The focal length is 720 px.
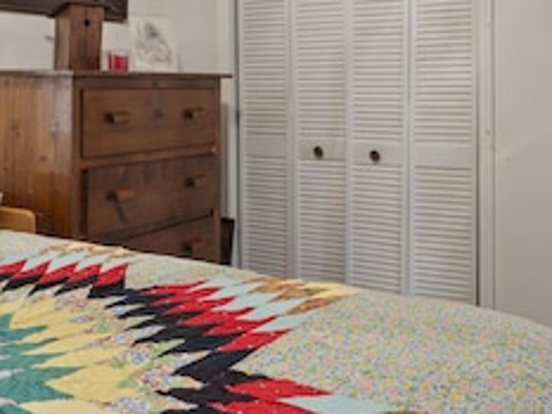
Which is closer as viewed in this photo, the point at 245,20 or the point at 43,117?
the point at 43,117

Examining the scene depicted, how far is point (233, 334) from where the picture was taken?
1211 millimetres

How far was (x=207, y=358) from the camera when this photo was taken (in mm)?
1120

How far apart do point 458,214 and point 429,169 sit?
0.22 m

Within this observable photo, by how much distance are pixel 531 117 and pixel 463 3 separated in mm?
553

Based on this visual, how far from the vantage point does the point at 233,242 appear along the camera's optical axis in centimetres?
359

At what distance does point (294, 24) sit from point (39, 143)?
4.25ft

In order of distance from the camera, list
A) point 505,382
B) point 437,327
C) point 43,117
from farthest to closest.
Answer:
point 43,117 → point 437,327 → point 505,382

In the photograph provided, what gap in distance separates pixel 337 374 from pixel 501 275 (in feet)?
6.69

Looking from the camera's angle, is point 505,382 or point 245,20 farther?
point 245,20

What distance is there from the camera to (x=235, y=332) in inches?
48.1

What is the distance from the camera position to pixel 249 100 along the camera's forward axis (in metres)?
3.48

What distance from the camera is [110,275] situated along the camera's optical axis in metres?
1.54

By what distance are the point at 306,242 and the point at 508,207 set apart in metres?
0.98

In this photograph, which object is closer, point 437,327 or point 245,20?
point 437,327

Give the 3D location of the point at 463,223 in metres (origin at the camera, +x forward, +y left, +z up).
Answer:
(2.99, -0.79, -0.07)

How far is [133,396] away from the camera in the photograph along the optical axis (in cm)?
100

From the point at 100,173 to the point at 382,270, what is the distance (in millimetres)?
1310

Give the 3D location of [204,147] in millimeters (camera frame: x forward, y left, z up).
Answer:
(3025, 282, 253)

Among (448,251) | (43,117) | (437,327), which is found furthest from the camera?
(448,251)

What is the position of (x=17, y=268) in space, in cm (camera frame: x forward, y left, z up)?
(161, 53, -12)

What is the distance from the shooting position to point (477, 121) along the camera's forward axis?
287 centimetres

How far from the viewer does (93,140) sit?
8.34ft
